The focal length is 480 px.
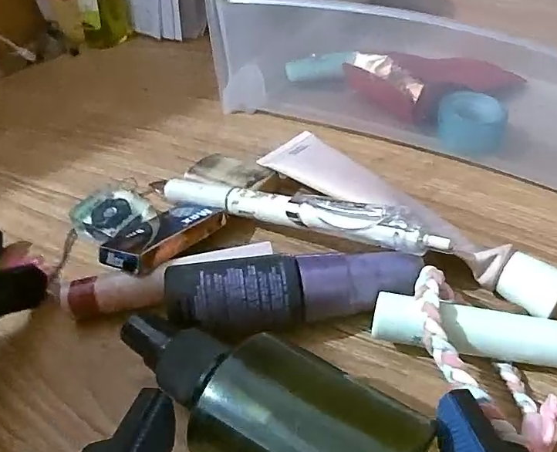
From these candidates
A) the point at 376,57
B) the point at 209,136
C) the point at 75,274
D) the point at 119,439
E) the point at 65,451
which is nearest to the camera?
the point at 119,439

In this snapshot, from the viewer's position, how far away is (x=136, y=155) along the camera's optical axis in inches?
10.35

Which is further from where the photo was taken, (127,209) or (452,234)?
(127,209)

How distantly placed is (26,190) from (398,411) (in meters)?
0.239

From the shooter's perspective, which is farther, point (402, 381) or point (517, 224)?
point (517, 224)

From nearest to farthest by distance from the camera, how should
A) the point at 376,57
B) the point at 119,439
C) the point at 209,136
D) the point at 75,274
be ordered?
the point at 119,439, the point at 75,274, the point at 376,57, the point at 209,136

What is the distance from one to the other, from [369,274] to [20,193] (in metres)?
0.207

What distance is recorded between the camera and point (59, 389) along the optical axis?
153 mm

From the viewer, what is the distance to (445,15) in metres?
0.325

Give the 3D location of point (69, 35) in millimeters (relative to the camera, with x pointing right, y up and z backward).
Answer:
(-215, 201, -433)

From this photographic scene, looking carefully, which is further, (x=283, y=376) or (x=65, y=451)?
(x=65, y=451)

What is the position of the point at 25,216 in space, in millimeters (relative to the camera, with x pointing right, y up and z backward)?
(-137, 8, -232)

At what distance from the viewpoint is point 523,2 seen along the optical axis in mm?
286

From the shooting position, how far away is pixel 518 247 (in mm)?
188

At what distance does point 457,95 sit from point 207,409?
18.2cm

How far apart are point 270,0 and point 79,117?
16.5 cm

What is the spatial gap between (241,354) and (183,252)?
0.301 ft

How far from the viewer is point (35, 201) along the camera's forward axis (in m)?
0.241

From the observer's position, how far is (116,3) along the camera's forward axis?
1.320ft

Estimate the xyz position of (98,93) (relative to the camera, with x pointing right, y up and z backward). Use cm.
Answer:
(-13.7, 10.3, -33.7)

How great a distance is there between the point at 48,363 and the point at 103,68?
0.960ft

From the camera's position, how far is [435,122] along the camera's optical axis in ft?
0.749

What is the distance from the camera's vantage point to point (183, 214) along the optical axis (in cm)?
20.0
